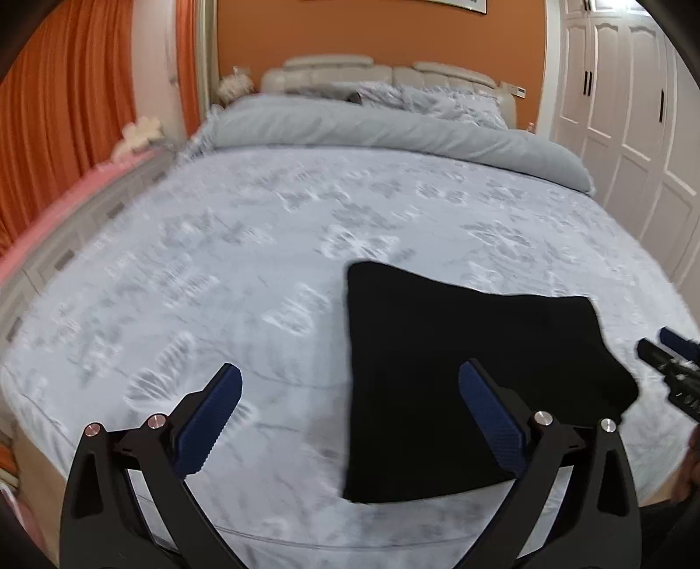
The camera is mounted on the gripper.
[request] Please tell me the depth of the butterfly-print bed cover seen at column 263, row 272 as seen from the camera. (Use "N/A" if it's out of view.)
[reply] Maybe 36.3 cm.
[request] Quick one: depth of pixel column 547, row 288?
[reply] About 34.1 cm from the camera.
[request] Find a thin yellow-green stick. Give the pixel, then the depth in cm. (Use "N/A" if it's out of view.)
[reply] N/A
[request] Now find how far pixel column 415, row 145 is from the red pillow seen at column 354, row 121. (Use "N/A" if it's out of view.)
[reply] N/A
